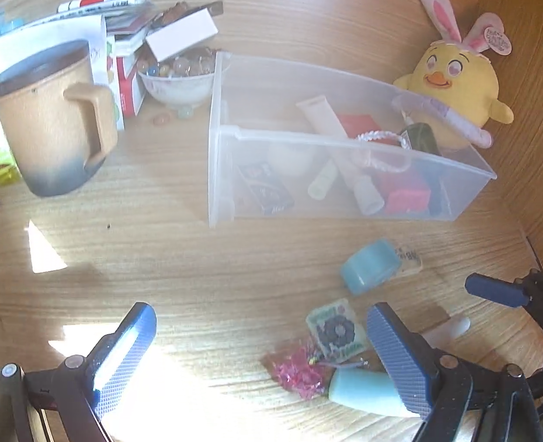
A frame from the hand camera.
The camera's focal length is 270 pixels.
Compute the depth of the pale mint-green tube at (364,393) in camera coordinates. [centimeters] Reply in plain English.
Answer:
Somewhere near 11.3 centimetres.
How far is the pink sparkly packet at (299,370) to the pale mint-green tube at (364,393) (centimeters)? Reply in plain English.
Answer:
Around 3.9 centimetres.
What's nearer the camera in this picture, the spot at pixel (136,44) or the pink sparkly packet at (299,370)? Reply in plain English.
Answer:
The pink sparkly packet at (299,370) is nearer the lens.
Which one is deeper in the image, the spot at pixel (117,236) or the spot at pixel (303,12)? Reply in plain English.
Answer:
The spot at pixel (303,12).
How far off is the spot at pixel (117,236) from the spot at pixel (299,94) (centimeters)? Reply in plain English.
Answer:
Roughly 23.1 centimetres in a straight line.
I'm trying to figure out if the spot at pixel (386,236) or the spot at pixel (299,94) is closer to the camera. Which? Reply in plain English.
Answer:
The spot at pixel (386,236), it seems.
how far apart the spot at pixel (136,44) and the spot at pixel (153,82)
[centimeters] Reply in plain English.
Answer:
I get 4.9 centimetres.
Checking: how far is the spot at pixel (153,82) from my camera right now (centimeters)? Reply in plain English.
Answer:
Depth: 23.4 centimetres.
